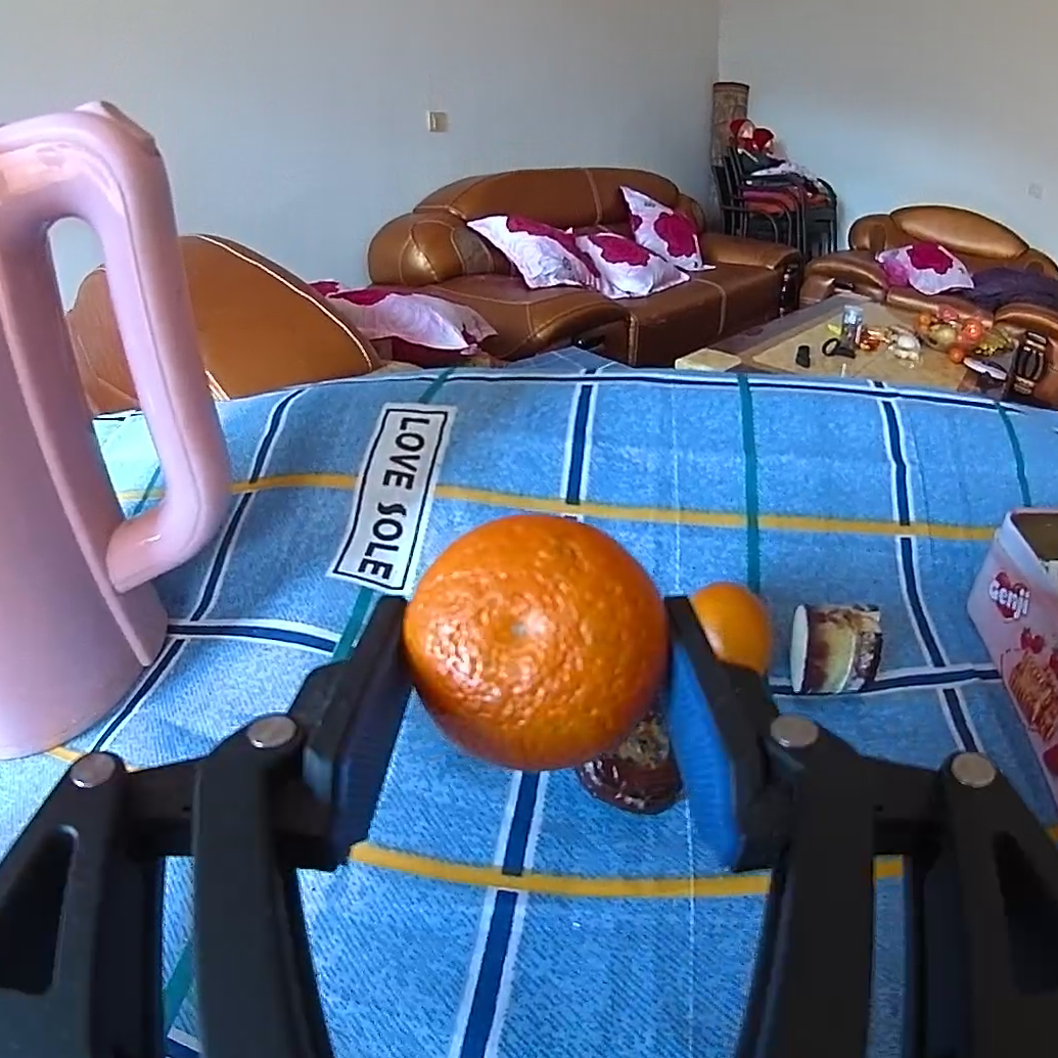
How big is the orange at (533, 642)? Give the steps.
True size ≈ 4.3 cm
Opposite edges: (445, 731), (626, 550)
Apparent size = √((626 − 445)² + (731 − 550)²) = 256 px
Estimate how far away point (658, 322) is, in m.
2.184
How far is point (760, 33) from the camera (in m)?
3.452
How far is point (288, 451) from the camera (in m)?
0.295
